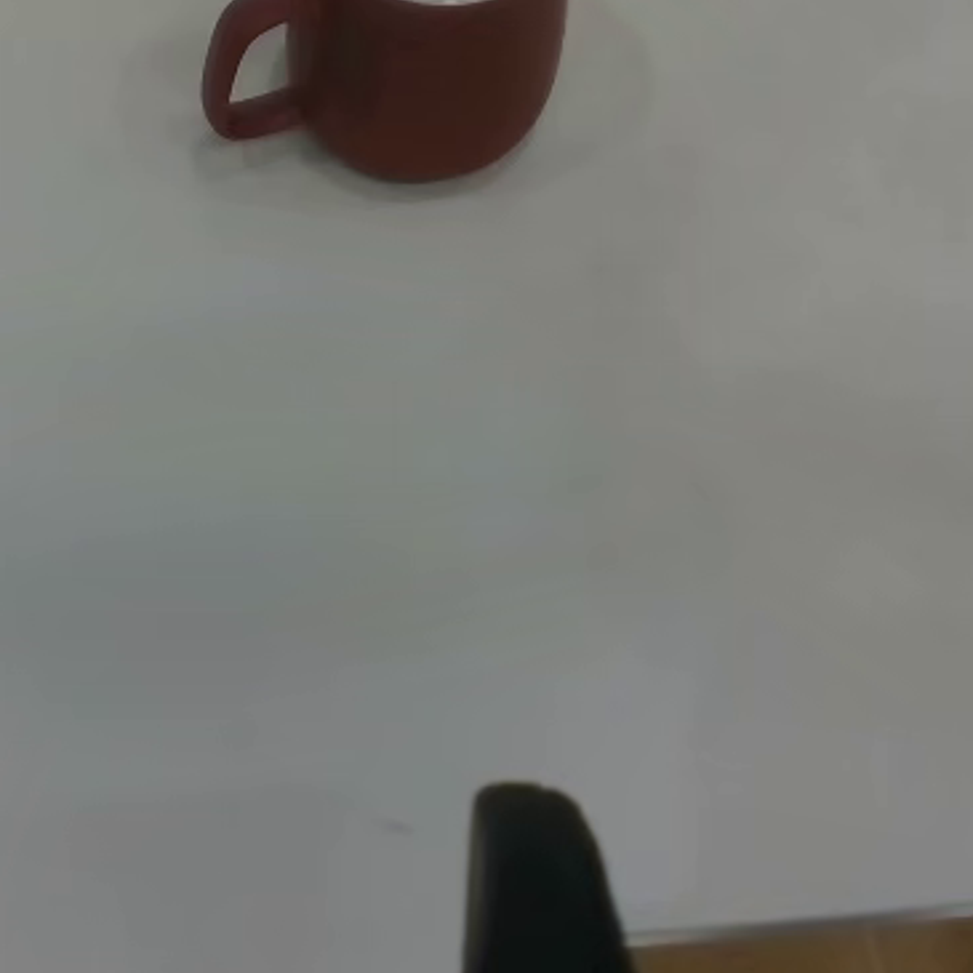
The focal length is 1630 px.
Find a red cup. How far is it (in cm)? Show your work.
Pixel: (411, 83)
Endpoints: (217, 25), (563, 25)
Apparent span = 563 - 217 = 346 px
Actual span ≈ 11.5 cm
Depth = focal length * actual span / apparent span = 1630 * 11.5 / 346 = 54.2 cm
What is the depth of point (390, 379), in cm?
54.8
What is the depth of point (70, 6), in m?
0.627
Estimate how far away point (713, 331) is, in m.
0.551
